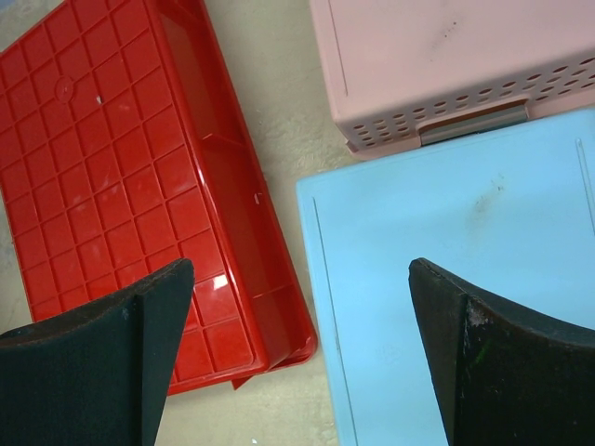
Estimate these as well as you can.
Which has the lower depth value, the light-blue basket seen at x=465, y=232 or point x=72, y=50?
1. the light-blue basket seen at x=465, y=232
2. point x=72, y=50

1

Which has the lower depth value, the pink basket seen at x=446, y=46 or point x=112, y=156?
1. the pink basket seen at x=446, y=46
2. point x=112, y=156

1

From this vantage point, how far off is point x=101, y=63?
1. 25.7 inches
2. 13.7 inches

2

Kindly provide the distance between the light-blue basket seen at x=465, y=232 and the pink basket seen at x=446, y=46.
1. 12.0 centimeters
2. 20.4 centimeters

1

